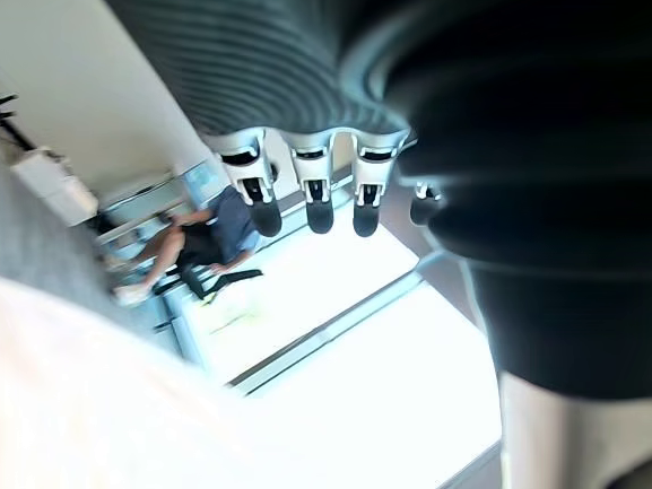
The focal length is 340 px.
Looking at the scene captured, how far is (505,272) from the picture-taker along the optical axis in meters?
0.06

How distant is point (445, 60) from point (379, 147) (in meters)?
0.07

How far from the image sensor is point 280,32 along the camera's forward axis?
0.07 meters

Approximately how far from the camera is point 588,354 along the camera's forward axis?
5.7 cm

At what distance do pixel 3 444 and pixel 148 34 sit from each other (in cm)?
22.0

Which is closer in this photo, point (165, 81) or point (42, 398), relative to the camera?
point (165, 81)

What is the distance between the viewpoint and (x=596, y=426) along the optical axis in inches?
2.32

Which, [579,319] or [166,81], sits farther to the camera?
[166,81]

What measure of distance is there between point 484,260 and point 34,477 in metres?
0.24

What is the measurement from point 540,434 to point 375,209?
118 mm

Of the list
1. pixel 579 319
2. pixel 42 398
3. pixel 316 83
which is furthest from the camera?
pixel 42 398

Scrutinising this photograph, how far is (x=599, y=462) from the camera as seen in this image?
0.06m

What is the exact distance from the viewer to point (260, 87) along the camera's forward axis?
0.08m

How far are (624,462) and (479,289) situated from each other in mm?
40

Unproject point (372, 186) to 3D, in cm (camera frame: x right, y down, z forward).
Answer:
(2.0, -2.5, 15.0)

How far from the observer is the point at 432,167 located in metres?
0.06

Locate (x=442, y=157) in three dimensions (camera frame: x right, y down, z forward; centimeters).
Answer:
(2.1, -1.5, 6.1)

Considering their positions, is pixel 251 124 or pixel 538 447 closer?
pixel 538 447

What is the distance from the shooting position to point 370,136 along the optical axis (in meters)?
0.11

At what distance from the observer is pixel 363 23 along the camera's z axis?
0.184 ft

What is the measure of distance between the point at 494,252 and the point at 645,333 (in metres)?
0.03

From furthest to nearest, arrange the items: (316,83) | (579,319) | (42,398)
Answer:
1. (42,398)
2. (316,83)
3. (579,319)

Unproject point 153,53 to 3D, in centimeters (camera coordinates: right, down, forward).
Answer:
(-3.5, -3.9, 7.4)
